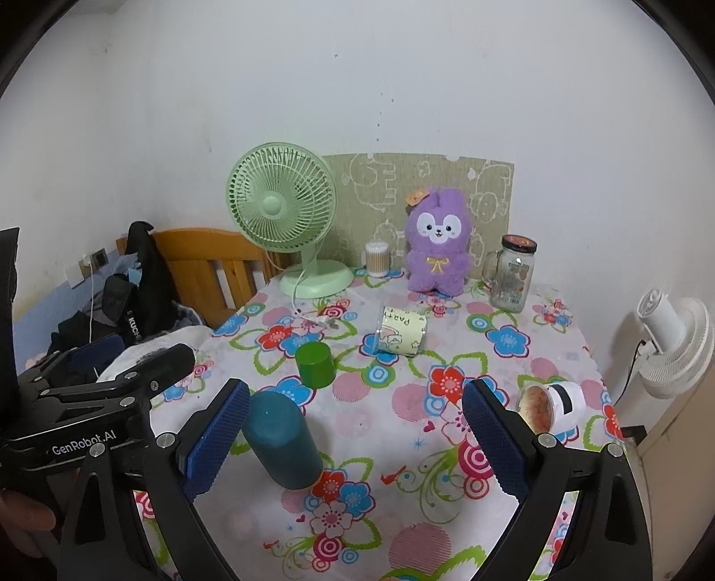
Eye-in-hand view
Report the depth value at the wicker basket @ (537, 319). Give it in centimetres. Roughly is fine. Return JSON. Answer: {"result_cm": null}
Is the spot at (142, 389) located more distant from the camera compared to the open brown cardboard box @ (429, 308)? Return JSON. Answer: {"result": null}
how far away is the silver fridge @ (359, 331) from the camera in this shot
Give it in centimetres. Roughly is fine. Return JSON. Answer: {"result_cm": null}
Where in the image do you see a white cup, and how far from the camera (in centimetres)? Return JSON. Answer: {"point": [552, 405], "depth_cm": 22}
